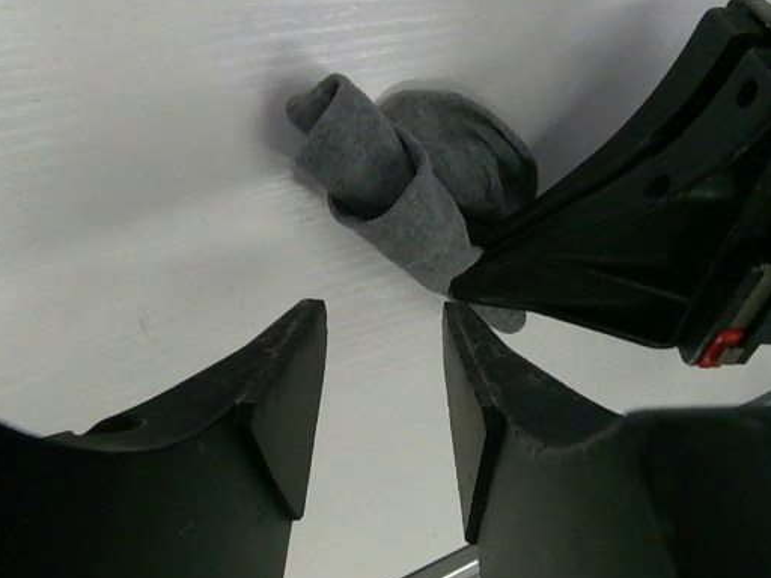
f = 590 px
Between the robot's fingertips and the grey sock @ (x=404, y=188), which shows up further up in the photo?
The grey sock @ (x=404, y=188)
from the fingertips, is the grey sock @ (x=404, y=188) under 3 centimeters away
No
